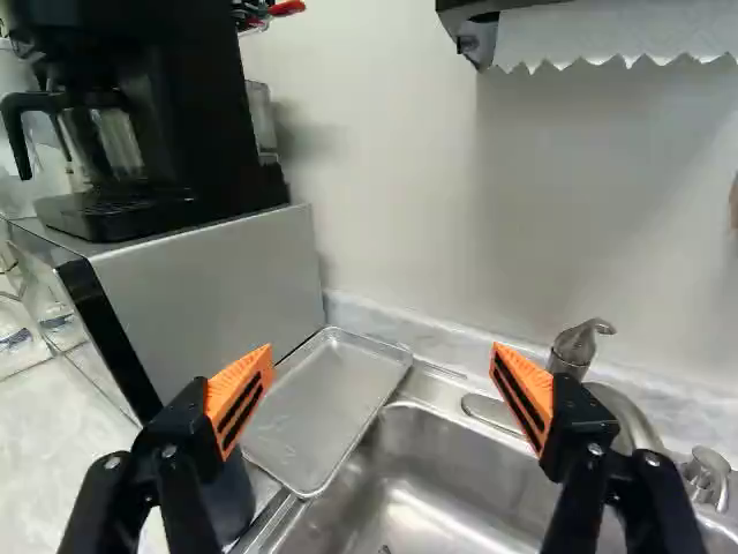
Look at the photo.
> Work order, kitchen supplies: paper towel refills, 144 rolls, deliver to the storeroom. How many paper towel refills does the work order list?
144 rolls
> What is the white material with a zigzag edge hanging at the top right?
It is paper towel hanging from a dispenser.
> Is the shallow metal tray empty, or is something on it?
Empty
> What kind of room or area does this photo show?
It shows a kitchen area with a counter along a plain, light wall.
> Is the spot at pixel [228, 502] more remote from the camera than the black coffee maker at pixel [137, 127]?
No
